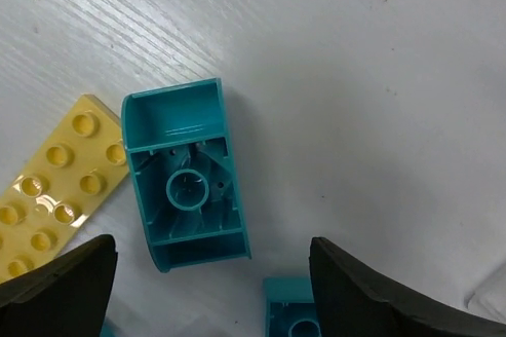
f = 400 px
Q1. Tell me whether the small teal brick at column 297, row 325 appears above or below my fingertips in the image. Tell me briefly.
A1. In the image, the small teal brick at column 297, row 325 is below the fingertips.

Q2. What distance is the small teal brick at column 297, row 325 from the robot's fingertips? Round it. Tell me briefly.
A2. Measured from the fingertips, the small teal brick at column 297, row 325 is 5 cm away.

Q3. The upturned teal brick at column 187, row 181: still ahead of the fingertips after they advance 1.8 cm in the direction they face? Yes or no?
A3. no

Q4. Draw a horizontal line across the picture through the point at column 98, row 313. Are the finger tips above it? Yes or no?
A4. Yes.

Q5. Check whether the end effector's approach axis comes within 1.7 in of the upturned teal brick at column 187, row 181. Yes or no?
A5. yes

